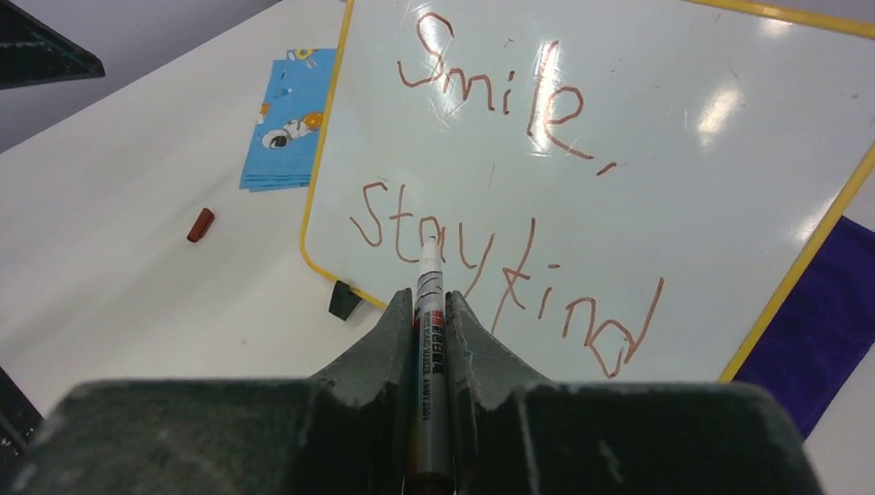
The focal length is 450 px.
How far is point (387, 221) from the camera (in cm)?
36.5
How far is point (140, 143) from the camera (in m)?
0.59
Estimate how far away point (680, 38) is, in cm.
25.1
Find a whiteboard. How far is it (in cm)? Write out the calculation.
Location: (629, 191)
Edges: (310, 190), (855, 190)
Apparent size = 855 - 310 = 545 px
Physical size ≈ 36.8 cm
Distance = focal length × physical size / apparent size = 450 × 36.8 / 545 = 30.4 cm
